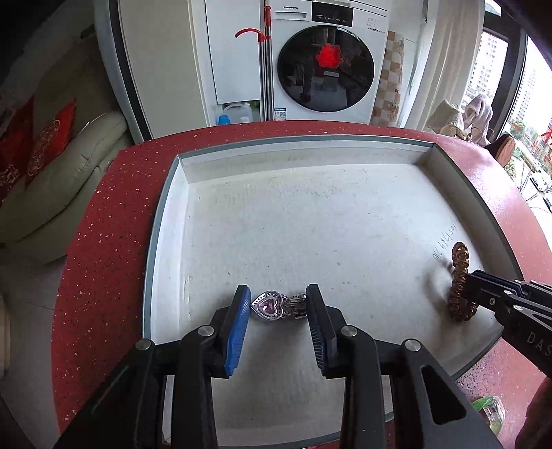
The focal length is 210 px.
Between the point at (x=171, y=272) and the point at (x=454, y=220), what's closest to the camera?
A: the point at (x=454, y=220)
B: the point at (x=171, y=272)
B
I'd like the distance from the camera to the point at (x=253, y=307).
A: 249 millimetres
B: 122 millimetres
B
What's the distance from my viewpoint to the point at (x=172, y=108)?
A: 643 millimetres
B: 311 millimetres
A
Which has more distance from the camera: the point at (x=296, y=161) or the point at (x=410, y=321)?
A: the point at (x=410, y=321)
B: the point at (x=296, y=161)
B
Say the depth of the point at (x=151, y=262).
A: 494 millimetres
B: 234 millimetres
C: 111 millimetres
C
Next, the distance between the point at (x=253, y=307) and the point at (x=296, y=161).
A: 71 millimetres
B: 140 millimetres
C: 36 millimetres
B
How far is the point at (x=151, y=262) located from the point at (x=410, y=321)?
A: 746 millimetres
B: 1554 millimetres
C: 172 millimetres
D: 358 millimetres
C
